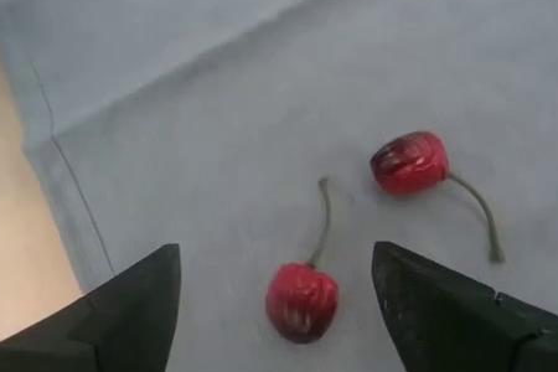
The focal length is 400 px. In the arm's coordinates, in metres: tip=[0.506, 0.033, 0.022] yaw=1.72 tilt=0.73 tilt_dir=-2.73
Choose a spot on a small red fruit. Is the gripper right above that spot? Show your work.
Small red fruit: pixel (303, 289)
Where the gripper would land: (285, 266)
Error right in the image ≈ 0.005 m
Error up in the image ≈ -0.007 m
Image right, in the arm's axes = (cos(yaw), sin(yaw)) = (cos(1.72), sin(1.72)) = (-0.149, 0.989)
Image up, in the arm's axes = (-sin(yaw), cos(yaw)) = (-0.989, -0.149)
Move = error right · image right + error up · image up = 0.005 · (-0.149, 0.989) + (-0.007) · (-0.989, -0.149) = (0.006, 0.006) m
New position = tip + move = (0.506, 0.033) + (0.006, 0.006) = (0.512, 0.039) m
Distance to move = √(0.006² + 0.006²) = 0.008 m
Lined up (within 0.02 m)? 0.008 < 0.02, so yes
